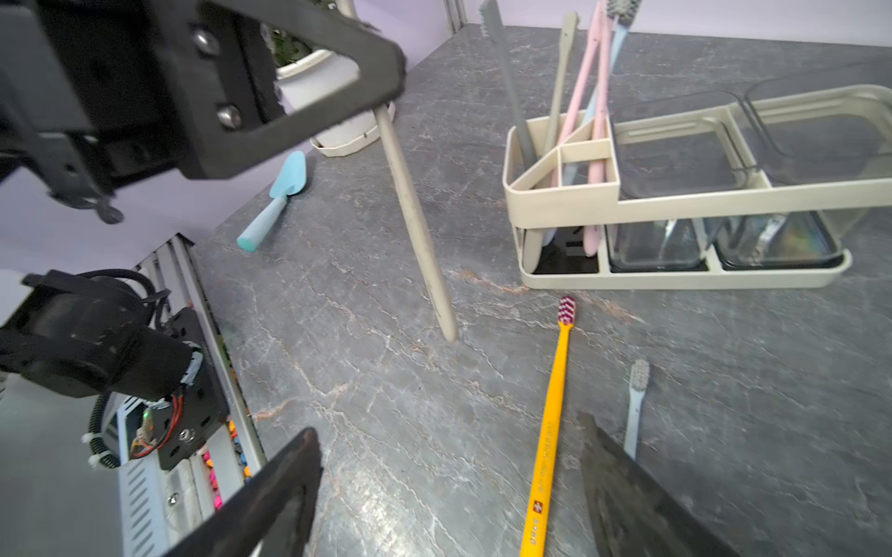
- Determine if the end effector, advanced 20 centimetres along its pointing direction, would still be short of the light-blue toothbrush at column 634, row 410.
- No
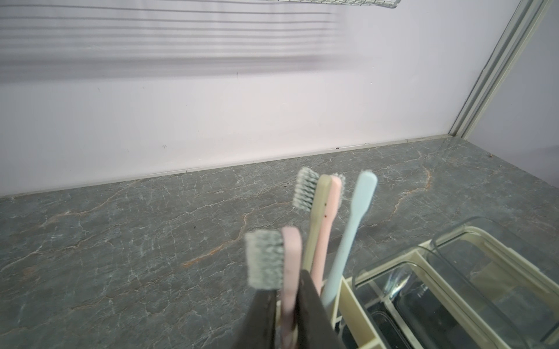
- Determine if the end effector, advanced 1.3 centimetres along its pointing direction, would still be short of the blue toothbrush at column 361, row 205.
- Yes
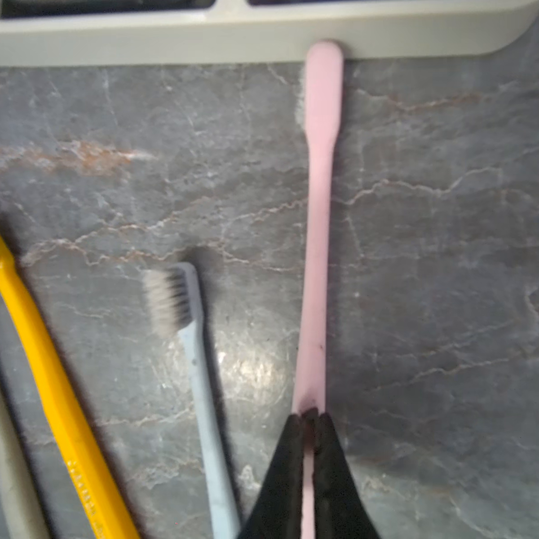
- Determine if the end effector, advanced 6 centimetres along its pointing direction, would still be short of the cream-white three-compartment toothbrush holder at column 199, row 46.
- No
